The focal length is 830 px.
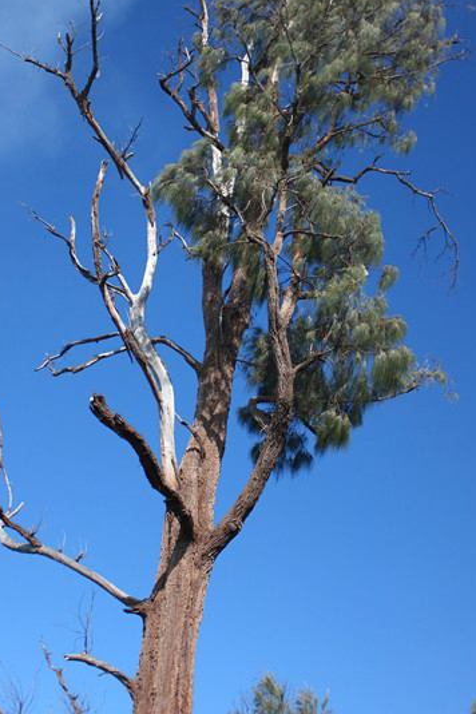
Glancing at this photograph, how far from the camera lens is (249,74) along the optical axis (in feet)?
31.1

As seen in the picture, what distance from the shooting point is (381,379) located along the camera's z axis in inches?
298

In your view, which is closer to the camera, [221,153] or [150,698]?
[150,698]

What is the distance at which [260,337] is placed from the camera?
8.58m

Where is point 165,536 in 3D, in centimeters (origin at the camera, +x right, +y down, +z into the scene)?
(-58, 143, 666)

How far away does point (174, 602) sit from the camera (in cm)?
611

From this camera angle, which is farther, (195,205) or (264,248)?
(195,205)

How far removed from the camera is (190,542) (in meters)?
6.38

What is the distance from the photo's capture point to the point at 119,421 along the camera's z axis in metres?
5.77

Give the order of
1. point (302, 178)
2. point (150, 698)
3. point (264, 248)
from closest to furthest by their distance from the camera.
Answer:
point (150, 698)
point (264, 248)
point (302, 178)

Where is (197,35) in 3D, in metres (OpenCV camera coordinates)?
(-0.47, -3.74, 9.57)

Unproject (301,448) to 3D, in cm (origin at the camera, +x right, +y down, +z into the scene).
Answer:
(63, 90, 833)

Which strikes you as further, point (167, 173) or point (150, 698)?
point (167, 173)

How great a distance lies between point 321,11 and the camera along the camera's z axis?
9.12 m

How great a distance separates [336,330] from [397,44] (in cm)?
405

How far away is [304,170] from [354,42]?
1748 mm

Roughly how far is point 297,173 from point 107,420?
3767 mm

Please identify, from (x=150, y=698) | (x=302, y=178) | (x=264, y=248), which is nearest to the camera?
(x=150, y=698)

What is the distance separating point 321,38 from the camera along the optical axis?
8.99 metres

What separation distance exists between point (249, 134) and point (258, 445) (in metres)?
3.23

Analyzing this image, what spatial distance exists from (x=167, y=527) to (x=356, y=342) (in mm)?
2351

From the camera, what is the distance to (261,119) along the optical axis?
8.56 meters

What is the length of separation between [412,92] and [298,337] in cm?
346
